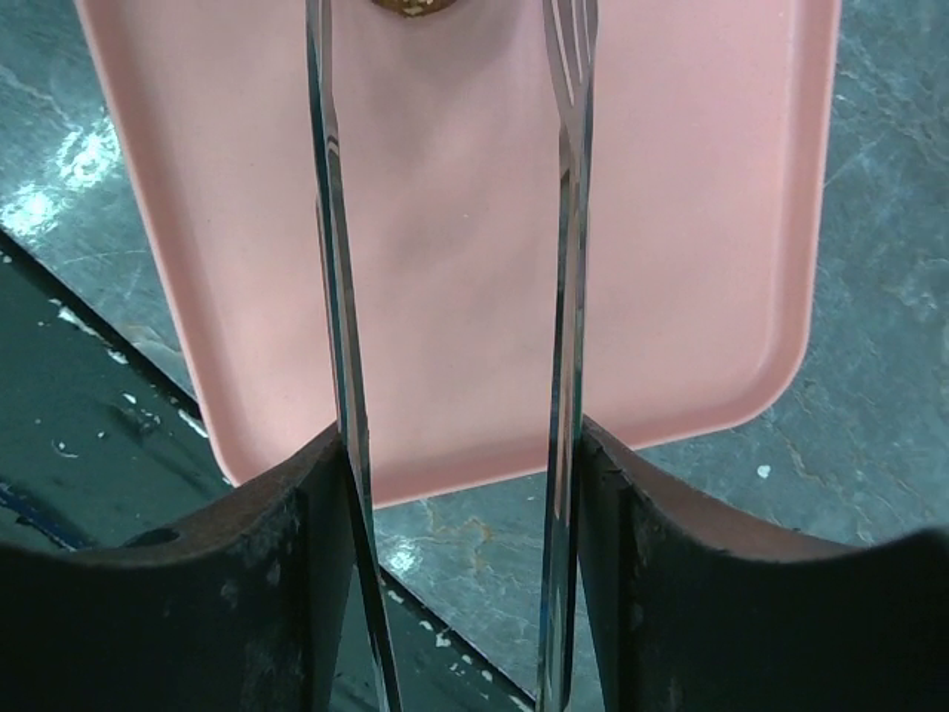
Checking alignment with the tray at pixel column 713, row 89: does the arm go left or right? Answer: That's right.
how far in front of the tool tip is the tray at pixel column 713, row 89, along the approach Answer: 11.3 cm more.
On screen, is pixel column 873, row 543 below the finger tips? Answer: Yes.
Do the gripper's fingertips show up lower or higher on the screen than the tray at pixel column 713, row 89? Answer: In the photo, the gripper's fingertips appear lower than the tray at pixel column 713, row 89.
